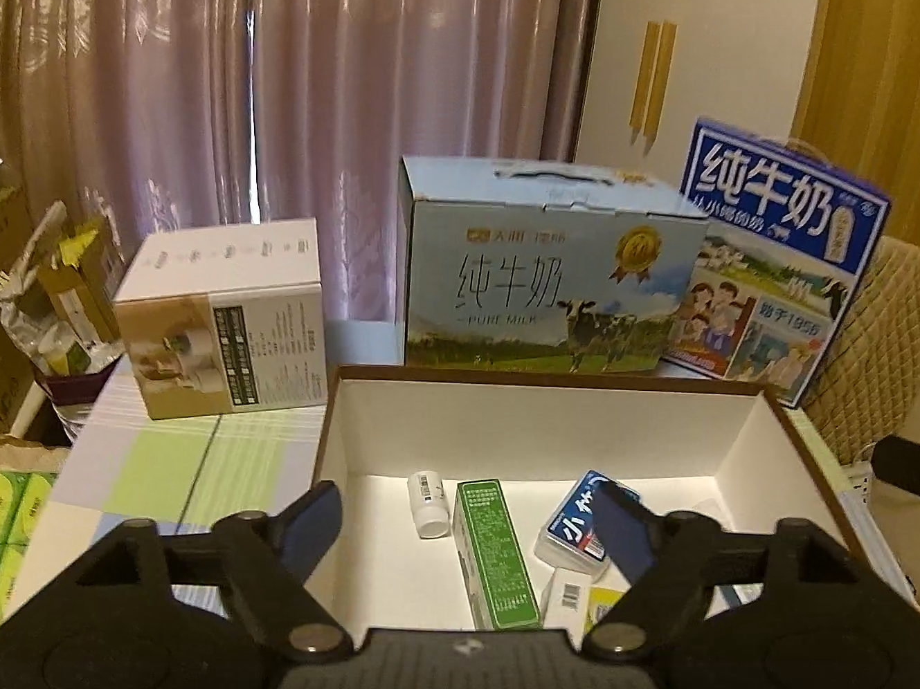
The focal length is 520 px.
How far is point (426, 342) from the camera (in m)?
0.453
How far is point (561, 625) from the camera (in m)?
0.289
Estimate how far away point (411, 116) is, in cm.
122.2
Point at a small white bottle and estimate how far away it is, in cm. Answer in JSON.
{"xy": [428, 503], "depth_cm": 37.0}
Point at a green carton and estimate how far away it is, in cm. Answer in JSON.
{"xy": [494, 562], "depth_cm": 30.3}
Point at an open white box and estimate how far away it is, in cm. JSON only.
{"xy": [552, 420], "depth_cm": 38.3}
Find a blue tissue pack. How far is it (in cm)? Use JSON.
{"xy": [572, 531], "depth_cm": 35.4}
